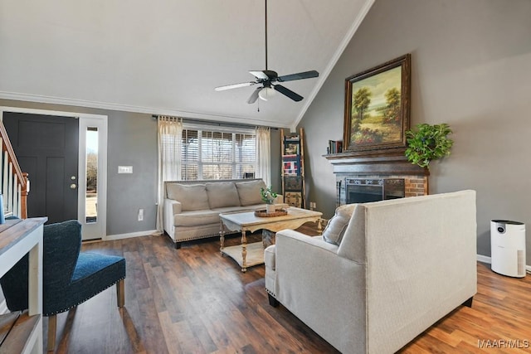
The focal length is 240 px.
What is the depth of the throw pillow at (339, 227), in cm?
156.2
